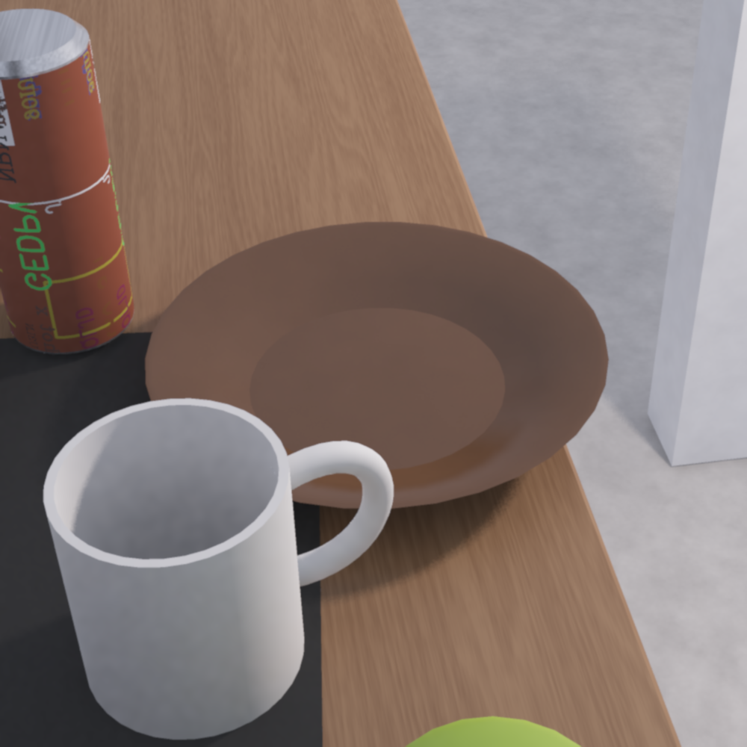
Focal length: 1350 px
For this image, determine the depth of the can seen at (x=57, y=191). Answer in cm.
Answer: 51.6
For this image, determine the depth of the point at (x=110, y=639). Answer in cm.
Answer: 39.4
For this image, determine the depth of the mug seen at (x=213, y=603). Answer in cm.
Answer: 38.3
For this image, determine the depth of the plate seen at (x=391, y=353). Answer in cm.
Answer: 55.8
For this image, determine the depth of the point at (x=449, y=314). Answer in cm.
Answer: 57.6
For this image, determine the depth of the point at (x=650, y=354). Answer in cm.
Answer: 201.2
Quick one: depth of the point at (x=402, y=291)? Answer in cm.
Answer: 58.6
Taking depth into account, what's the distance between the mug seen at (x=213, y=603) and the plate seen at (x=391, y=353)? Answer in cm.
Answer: 19.7
